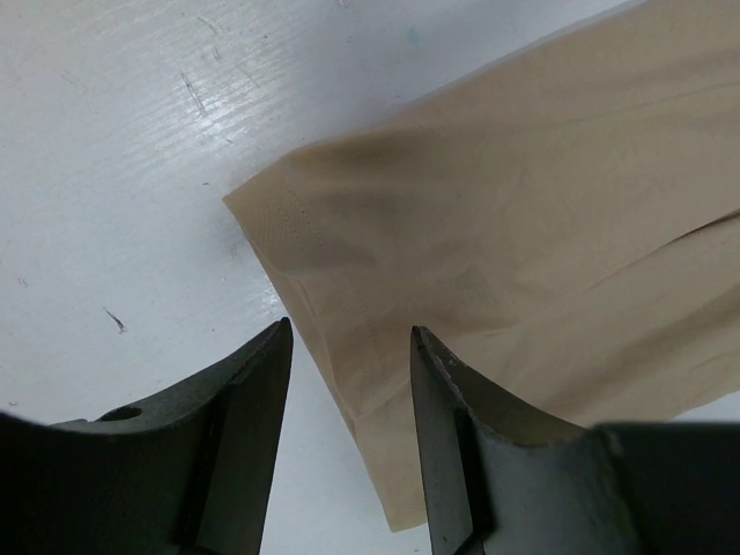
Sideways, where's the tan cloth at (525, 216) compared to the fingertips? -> 7.7 cm to the right, approximately.
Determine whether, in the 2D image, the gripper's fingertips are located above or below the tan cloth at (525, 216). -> The gripper's fingertips appear below the tan cloth at (525, 216) in the 2D image.
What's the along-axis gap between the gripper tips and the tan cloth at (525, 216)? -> Looks like 7.4 cm.
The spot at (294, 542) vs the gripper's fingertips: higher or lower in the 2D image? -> The spot at (294, 542) is lower in the 2D image.
